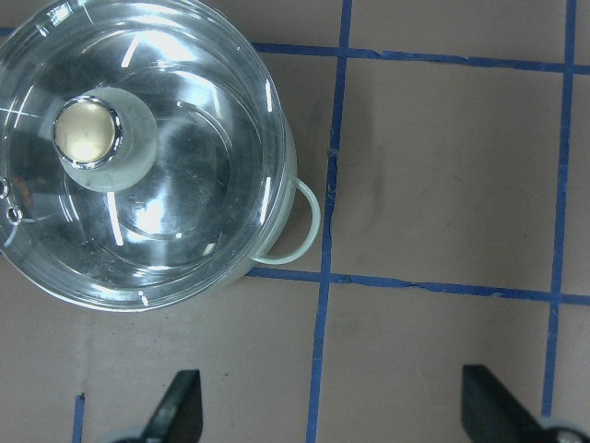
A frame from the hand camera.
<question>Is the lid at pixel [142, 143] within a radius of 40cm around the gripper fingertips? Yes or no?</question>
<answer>yes</answer>
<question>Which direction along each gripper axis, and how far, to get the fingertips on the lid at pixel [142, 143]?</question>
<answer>left by 11.5cm, up by 9.8cm and forward by 13.1cm</answer>
